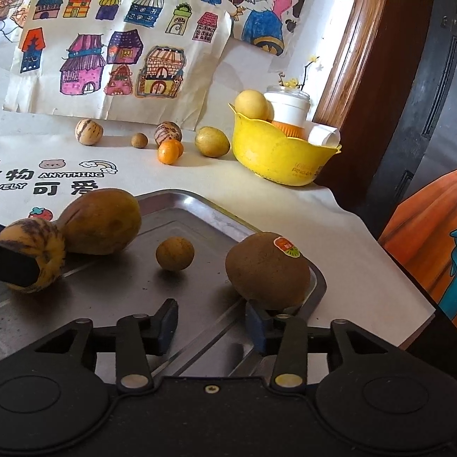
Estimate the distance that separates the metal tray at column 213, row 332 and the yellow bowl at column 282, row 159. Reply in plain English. From the metal tray at column 213, row 332 to the yellow bowl at column 282, row 159 it is 30.9 cm.
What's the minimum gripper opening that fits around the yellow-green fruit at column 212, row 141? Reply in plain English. A gripper closing on the yellow-green fruit at column 212, row 141 needs an opening of about 6.5 cm.
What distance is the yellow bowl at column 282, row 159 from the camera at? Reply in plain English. The yellow bowl at column 282, row 159 appears at a camera distance of 38.8 cm.
